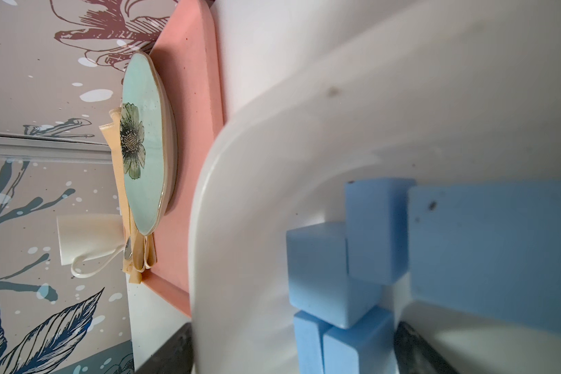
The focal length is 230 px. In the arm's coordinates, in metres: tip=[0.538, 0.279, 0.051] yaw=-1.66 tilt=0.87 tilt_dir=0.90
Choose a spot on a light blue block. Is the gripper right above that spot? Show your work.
Light blue block: at (494, 244)
Spot straight below the gripper: (299, 333)
Offset right in the picture ≈ 0.060 m
Offset up in the picture ≈ 0.044 m
Picture right, in the arm's axes = (cos(yaw), sin(yaw)) = (cos(-1.66), sin(-1.66)) = (-0.089, -0.996)
Picture up, in the arm's axes = (-sin(yaw), cos(yaw)) = (0.996, -0.089)
Move = offset right * picture right + offset up * picture up = 0.060 * (-0.089, -0.996) + 0.044 * (0.996, -0.089) = (0.038, -0.064) m
Target = tip + move = (0.538, 0.279) + (0.038, -0.064) = (0.576, 0.215) m
Length of the move = sqrt(0.038^2 + (-0.064)^2) = 0.074 m
Lined up (within 0.02 m)? 0.074 >= 0.02, so no
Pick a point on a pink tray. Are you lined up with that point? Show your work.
Pink tray: at (184, 52)
Spot straight below the gripper: (299, 333)
Offset right in the picture ≈ -0.171 m
Offset up in the picture ≈ 0.182 m
Picture right, in the arm's axes = (cos(yaw), sin(yaw)) = (cos(-1.66), sin(-1.66)) = (-0.089, -0.996)
Picture up, in the arm's axes = (-sin(yaw), cos(yaw)) = (0.996, -0.089)
Move = offset right * picture right + offset up * picture up = -0.171 * (-0.089, -0.996) + 0.182 * (0.996, -0.089) = (0.196, 0.154) m
Target = tip + move = (0.538, 0.279) + (0.196, 0.154) = (0.734, 0.433) m
Length of the move = sqrt(0.196^2 + 0.154^2) = 0.249 m
Lined up (within 0.02 m)? 0.249 >= 0.02, so no
